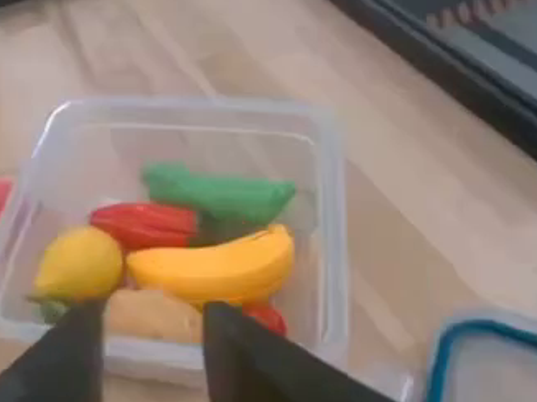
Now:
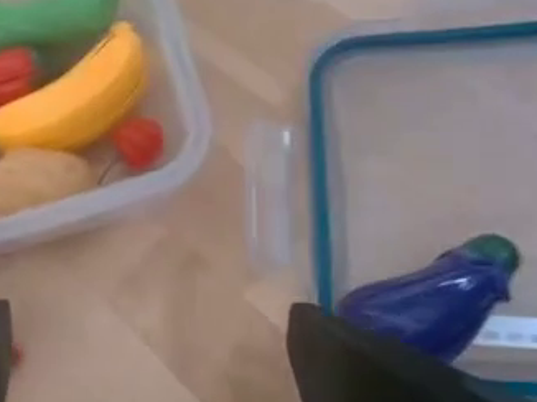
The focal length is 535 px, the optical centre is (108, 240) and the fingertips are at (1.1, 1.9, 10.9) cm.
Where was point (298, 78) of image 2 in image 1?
[428, 336]
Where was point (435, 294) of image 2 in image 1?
out of view
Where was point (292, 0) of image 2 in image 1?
[440, 268]
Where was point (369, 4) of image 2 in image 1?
[515, 299]
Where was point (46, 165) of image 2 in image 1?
[173, 311]
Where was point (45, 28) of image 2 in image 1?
[214, 203]
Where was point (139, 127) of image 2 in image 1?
[266, 316]
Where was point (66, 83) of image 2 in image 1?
[216, 252]
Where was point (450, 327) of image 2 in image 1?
out of view
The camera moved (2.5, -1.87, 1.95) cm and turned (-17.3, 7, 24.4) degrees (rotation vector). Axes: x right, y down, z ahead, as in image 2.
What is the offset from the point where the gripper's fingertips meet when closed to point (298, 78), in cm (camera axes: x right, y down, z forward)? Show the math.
Same point in image 1: (428, 336)
Lens distortion: small
Corrected for the turn = (428, 336) rotated by (17.3, -7, -24.4) degrees = (331, 54)
Disparity in x = 331 − 298 = 33 px
Pixels from centre = 331 − 108 = 223 px
Depth = (focal length × move right − pixels from centre × move ahead) / disparity = (535 × 2.5 − 223 × 1.95) / 33 = (1337.5 − 434.85) / 33 = 902.65 / 33 = 27.4 cm
Right of the camera = (x − centre x) × depth / focal length = (298 − 108) × 27.4 / 535 = 9.7 cm
Down from the camera = (y − centre y) × depth / focal length = (78 − 240) × 27.4 / 535 = -8.3 cm
From the fingertips = (right, down, depth) − fingertips = (9.7, -8.3, 27.4) − (1.1, 1.9, 10.9) = (8.6, -10.2, 16.5) cm
Between the fingers? no
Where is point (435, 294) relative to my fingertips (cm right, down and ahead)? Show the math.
Same point in image 1: out of view, so can't triangulate
Estimated depth ≈ 19.4 cm
Right of the camera = (x − centre x) × depth / focal length = (435 − 108) × 19.4 / 535 = 11.9 cm
Down from the camera = (y − centre y) × depth / focal length = (294 − 240) × 19.4 / 535 = 2.0 cm
From the fingertips = (right, down, depth) − fingertips = (11.9, 2.0, 19.4) − (1.1, 1.9, 10.9) = (10.8, 0.1, 8.5) cm
Between the fingers? no
